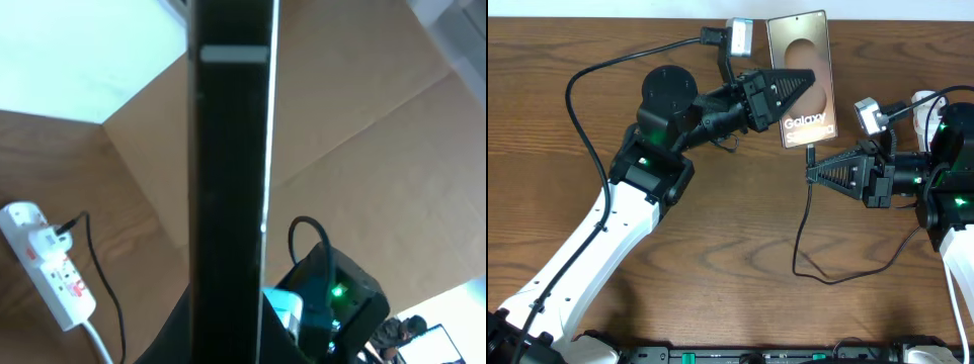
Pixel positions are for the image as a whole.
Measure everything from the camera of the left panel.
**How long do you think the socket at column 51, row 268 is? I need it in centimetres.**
20.3

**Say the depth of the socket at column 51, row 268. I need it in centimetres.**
48.4

